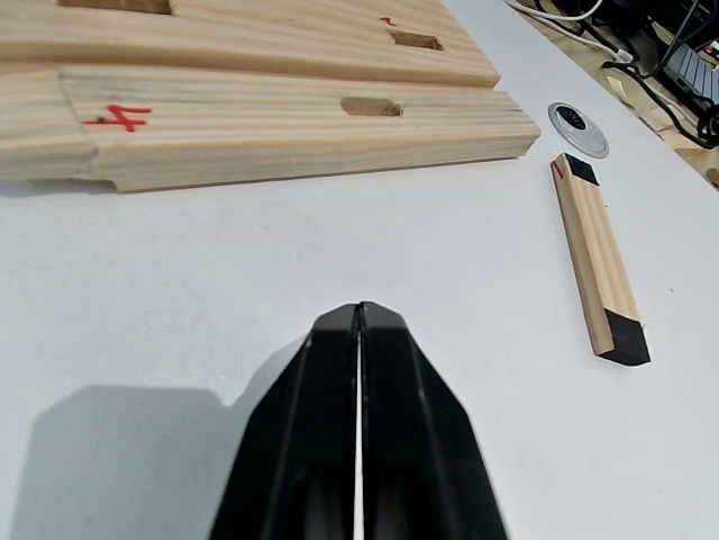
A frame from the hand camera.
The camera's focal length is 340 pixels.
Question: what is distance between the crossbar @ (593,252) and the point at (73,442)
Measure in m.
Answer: 0.221m.

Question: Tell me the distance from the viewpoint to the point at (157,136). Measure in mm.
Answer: 105mm.

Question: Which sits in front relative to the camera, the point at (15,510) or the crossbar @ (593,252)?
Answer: The point at (15,510).

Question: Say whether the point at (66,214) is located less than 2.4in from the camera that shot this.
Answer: No.

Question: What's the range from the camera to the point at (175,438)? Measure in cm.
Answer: 8.8cm.

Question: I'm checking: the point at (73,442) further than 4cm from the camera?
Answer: Yes.

